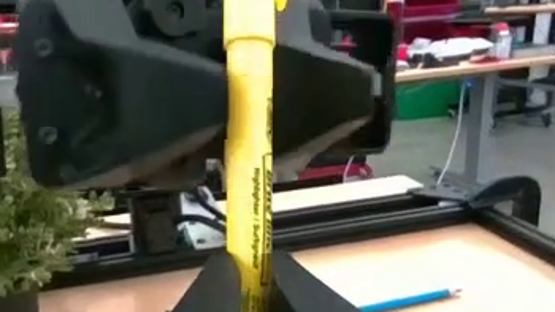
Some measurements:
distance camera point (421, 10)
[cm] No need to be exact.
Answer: 518cm
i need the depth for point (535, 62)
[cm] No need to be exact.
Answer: 283cm
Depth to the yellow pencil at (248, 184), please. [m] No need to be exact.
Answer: 0.11m
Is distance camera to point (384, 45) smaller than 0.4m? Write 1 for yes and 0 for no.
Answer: 1
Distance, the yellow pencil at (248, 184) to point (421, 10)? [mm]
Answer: 5428mm
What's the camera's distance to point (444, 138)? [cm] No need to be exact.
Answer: 418cm
